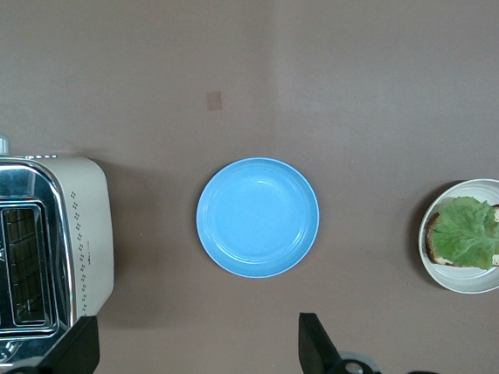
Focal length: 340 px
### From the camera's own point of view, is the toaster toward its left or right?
left

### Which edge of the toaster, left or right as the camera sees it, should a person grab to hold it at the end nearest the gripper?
right

